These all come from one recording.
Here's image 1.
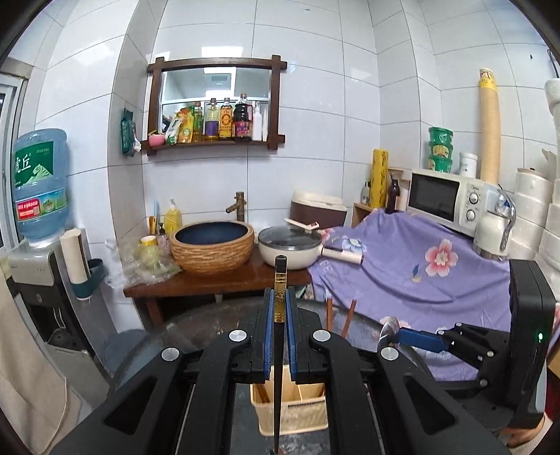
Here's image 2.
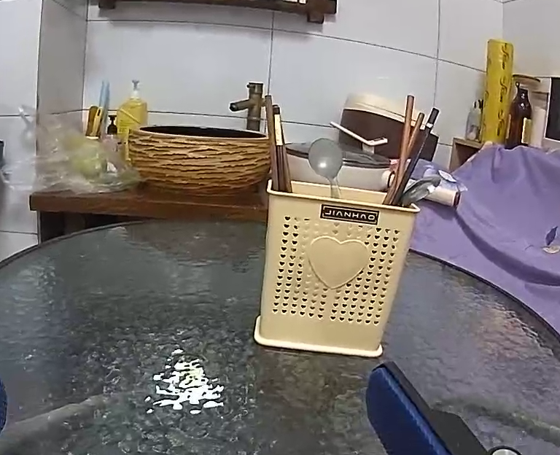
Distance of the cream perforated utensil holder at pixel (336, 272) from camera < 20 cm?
no

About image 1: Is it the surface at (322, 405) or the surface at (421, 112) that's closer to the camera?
the surface at (322, 405)

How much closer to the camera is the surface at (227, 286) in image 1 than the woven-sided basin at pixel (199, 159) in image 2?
19.2 cm

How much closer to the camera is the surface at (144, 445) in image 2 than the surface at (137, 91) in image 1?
49.4 cm

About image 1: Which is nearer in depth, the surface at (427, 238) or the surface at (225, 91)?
the surface at (427, 238)

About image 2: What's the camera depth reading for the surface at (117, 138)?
120.7 cm

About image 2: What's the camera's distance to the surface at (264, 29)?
134.8 cm

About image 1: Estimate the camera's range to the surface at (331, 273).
91.1 cm

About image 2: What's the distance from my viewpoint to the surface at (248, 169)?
107.0 cm

